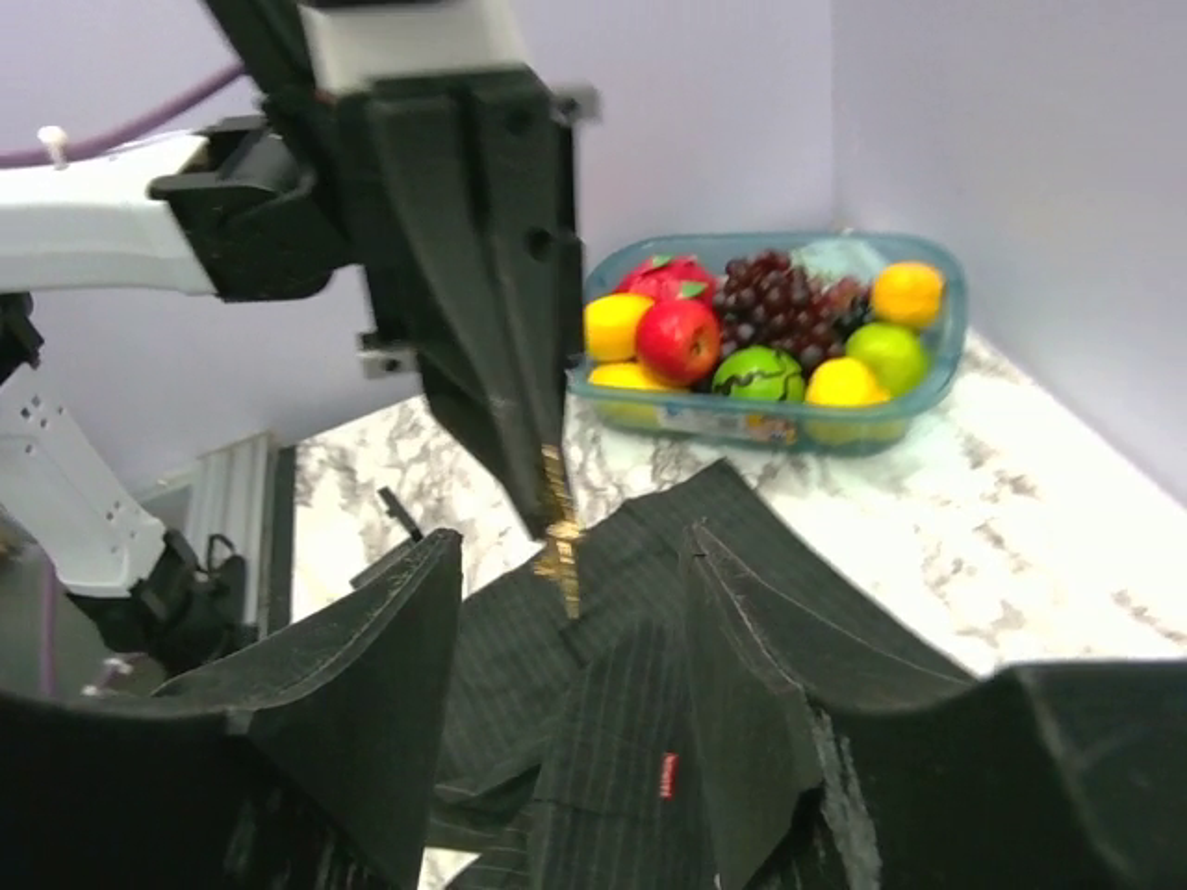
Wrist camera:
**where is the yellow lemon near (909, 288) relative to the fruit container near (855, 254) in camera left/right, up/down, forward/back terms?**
1.5 cm to the right, 5.4 cm down, 9.1 cm back.

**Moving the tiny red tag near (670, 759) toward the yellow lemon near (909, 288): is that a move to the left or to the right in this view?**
Right.

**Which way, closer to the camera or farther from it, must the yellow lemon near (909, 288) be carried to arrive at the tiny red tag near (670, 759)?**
Closer.

